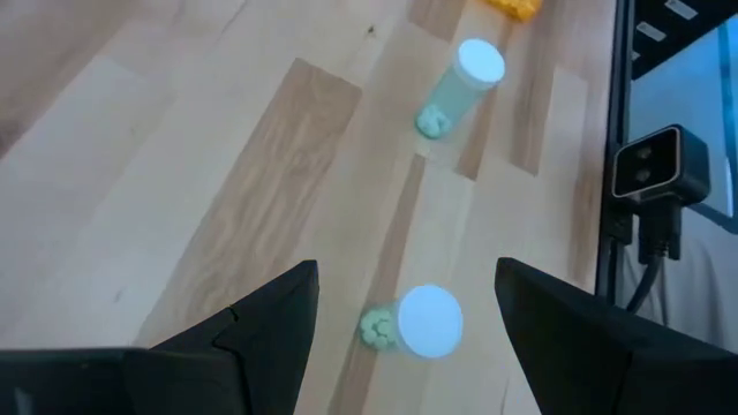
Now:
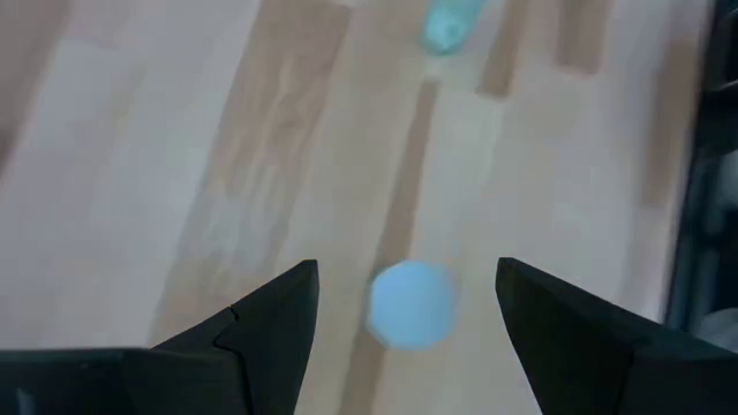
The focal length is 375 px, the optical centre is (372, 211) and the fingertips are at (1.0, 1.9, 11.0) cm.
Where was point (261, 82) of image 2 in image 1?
[280, 133]
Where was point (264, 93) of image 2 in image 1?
[282, 143]
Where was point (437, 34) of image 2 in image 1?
[428, 123]
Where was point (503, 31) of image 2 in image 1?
[474, 132]
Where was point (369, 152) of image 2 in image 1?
[367, 205]
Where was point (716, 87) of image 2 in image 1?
[618, 195]
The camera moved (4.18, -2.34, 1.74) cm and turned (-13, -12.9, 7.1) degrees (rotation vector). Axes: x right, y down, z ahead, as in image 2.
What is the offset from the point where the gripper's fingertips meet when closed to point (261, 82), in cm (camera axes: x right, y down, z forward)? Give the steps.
Same point in image 1: (280, 133)
Lens distortion: small
Without the rotation = (280, 133) rotated by (13, 12.9, -7.1) degrees = (348, 50)
Parallax in x = 348 − 261 = 87 px
Pixels from centre = 348 − 372 = -24 px
Depth = (focal length × move right − pixels from centre × move ahead) ÷ parallax = (375 × 4.18 − (-24) × 1.74) ÷ 87 = (1567.5 − (-41.76)) ÷ 87 = 1609.26 ÷ 87 = 18.5 cm
Right of the camera = (x − centre x) × depth ÷ focal length = (261 − 372) × 18.5 ÷ 375 = -5.5 cm
Down from the camera = (y − centre y) × depth ÷ focal length = (82 − 211) × 18.5 ÷ 375 = -6.4 cm
Offset = (right, down, depth) − fingertips = (-5.5, -6.4, 18.5) − (1.0, 1.9, 11.0) = (-6.5, -8.3, 7.5) cm
Would the fingertips close on that exact spot? no
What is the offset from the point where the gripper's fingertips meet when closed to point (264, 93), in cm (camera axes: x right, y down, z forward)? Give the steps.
Same point in image 1: (282, 143)
Lens distortion: small
Without the rotation = (282, 143) rotated by (13, 12.9, -7.1) degrees = (352, 60)
Parallax in x = 352 − 264 = 88 px
Pixels from centre = 352 − 372 = -20 px
Depth = (focal length × move right − pixels from centre × move ahead) ÷ parallax = (375 × 4.18 − (-20) × 1.74) ÷ 88 = (1567.5 − (-34.8)) ÷ 88 = 1602.3 ÷ 88 = 18.2 cm
Right of the camera = (x − centre x) × depth ÷ focal length = (264 − 372) × 18.2 ÷ 375 = -5.2 cm
Down from the camera = (y − centre y) × depth ÷ focal length = (93 − 211) × 18.2 ÷ 375 = -5.7 cm
Offset = (right, down, depth) − fingertips = (-5.2, -5.7, 18.2) − (1.0, 1.9, 11.0) = (-6.2, -7.6, 7.2) cm
Would the fingertips close on that exact spot? no
